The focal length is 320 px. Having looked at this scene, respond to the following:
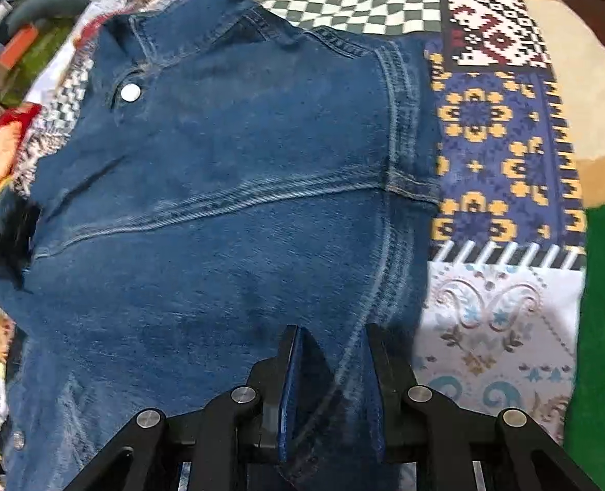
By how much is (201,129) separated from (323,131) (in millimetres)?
89

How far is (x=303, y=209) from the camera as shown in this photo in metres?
0.140

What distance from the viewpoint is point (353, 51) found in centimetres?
17.8

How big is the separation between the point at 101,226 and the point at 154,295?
3.48 inches

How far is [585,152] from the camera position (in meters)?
0.112

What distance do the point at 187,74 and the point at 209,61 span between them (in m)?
0.021

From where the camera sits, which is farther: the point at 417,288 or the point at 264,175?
the point at 264,175

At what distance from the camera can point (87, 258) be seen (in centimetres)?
18.3

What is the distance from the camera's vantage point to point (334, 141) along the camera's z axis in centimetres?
14.9

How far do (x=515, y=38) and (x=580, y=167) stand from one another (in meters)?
0.111

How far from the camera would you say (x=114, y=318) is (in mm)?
153

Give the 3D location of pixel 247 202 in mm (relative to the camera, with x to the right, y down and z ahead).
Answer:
(-27, -21, 152)

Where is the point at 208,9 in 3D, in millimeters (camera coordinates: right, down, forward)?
(-85, -199, 206)

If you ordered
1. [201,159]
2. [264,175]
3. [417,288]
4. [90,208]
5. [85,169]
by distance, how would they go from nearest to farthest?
[417,288]
[264,175]
[201,159]
[90,208]
[85,169]

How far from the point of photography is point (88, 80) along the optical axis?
26.2 centimetres

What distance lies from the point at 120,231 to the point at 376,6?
0.848 ft

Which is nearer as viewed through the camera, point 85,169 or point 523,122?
point 523,122

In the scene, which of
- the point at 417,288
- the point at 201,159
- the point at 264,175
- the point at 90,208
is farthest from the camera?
the point at 90,208

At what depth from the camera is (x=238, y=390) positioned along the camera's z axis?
7.9 cm

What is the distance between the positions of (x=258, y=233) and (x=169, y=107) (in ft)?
0.496

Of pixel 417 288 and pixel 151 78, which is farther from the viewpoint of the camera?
pixel 151 78

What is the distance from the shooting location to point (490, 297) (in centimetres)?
11.9

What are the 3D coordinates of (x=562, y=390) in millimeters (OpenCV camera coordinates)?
(109, 62, 90)
